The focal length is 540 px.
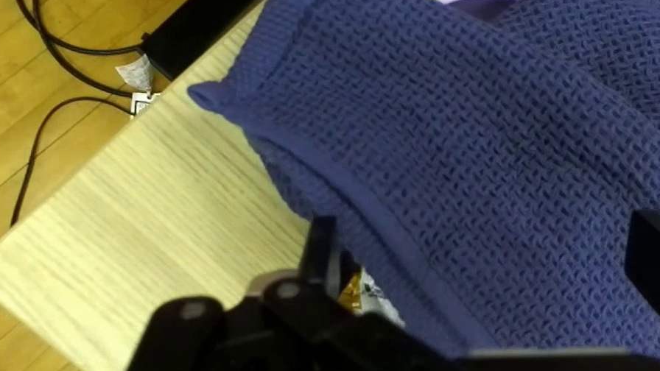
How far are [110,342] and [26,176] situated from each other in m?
0.79

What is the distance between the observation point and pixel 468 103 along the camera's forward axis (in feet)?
0.63

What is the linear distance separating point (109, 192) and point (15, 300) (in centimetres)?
5.1

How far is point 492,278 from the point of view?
17.8cm

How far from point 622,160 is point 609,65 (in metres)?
0.05

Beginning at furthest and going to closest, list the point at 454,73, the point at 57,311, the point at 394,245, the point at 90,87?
the point at 90,87 > the point at 57,311 > the point at 454,73 > the point at 394,245

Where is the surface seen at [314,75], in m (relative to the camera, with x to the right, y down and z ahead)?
(-0.005, -0.042, 0.205)

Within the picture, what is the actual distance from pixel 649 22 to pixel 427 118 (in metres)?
0.11

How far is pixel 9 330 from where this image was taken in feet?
2.90

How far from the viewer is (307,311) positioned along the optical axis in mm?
105

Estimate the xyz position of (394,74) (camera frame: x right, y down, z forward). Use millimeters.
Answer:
(25, -42, 202)

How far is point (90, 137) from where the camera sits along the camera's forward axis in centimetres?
91.6

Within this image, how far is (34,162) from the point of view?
90.1 centimetres

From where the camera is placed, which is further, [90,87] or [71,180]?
[90,87]

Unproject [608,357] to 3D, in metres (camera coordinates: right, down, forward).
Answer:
(0.047, 0.029, 0.088)

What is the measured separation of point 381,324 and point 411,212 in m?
0.09

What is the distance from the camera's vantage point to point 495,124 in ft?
0.62

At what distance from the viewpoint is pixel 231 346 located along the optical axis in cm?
10.5

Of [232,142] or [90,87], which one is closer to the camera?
[232,142]

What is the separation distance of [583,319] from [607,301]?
1.1 cm

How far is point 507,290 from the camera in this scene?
0.585 feet

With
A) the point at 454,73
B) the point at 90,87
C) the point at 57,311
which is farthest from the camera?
the point at 90,87

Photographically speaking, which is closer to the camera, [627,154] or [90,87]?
[627,154]
